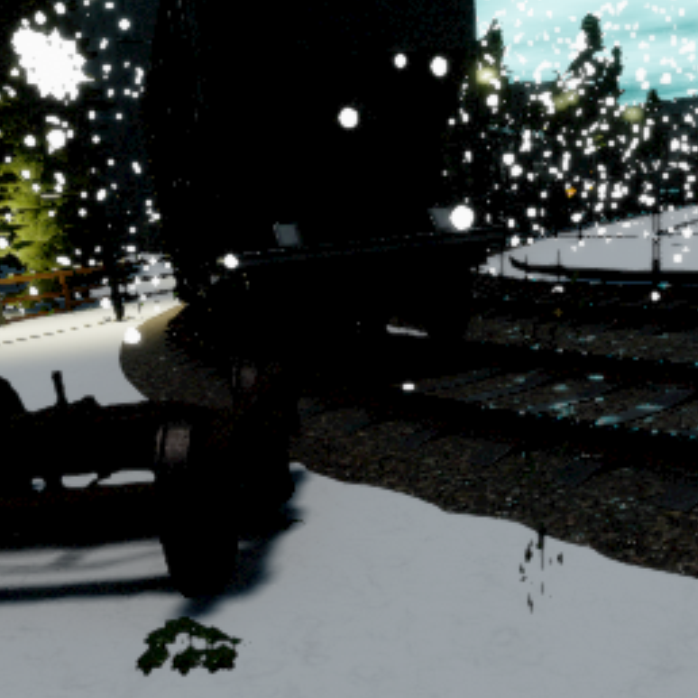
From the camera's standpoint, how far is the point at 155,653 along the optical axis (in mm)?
3609

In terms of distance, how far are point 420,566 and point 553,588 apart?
764 millimetres

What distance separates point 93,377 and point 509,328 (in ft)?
20.7

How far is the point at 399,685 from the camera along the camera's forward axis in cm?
329

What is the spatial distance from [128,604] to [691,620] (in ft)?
9.19

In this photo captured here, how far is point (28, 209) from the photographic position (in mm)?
28599

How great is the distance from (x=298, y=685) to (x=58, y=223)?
2818cm

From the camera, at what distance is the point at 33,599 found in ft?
15.2

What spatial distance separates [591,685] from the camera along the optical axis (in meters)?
3.12

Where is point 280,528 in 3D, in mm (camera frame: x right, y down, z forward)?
(-420, 1120, 5182)

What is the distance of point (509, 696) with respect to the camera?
10.2ft

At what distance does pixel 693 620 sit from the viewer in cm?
356

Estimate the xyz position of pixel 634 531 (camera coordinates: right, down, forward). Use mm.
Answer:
(1562, 1011, 4586)

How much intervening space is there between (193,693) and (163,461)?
1.19 metres

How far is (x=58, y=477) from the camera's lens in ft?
17.2

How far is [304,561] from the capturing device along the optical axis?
15.7 feet

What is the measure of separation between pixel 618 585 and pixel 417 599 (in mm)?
976

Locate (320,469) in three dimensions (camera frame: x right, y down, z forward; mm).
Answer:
(-219, 979, 6730)
